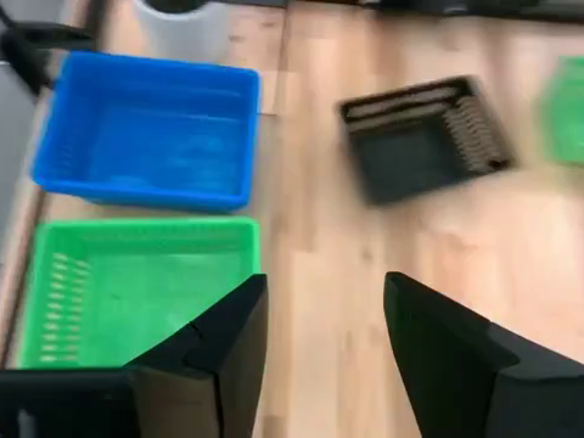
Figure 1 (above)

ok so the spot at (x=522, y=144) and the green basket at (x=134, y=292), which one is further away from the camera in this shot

the spot at (x=522, y=144)

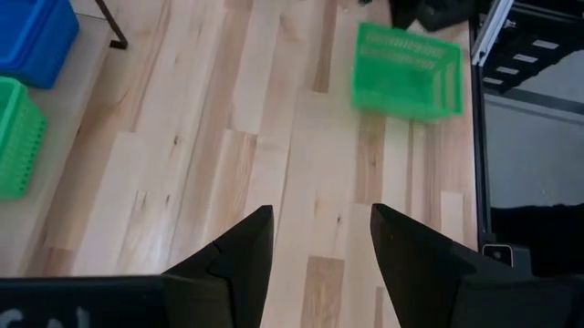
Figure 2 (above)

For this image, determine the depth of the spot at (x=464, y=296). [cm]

5.6 cm

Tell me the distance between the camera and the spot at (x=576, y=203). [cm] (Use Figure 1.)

44.7 cm

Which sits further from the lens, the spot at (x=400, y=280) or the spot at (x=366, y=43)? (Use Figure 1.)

the spot at (x=366, y=43)

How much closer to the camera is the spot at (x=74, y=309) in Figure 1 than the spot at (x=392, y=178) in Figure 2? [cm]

12.0 cm

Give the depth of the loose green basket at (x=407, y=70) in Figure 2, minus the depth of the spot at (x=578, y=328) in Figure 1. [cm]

7.2 cm

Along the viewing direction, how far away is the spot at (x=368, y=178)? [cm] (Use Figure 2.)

41.2 cm

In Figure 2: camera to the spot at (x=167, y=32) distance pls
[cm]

42.8 cm

